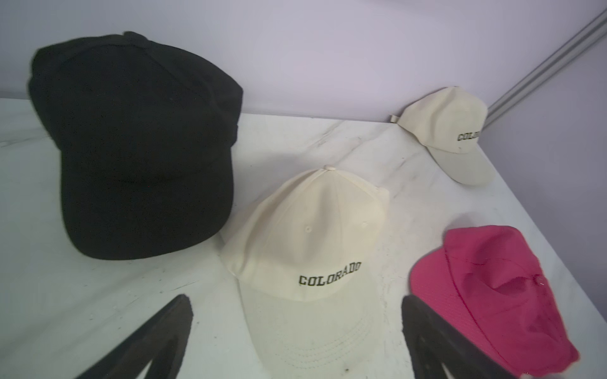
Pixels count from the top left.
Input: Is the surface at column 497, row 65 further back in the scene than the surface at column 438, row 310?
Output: Yes
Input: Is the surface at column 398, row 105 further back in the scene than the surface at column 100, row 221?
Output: Yes
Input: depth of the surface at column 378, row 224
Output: Approximately 0.253 m
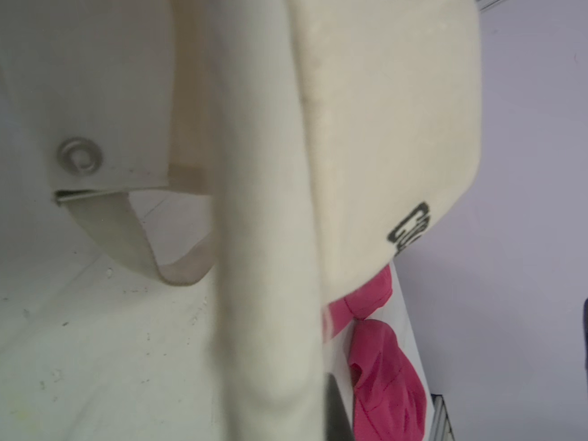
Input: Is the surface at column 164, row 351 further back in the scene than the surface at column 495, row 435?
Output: No
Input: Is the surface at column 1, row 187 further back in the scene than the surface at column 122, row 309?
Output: No
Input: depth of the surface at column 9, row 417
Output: Approximately 0.147 m
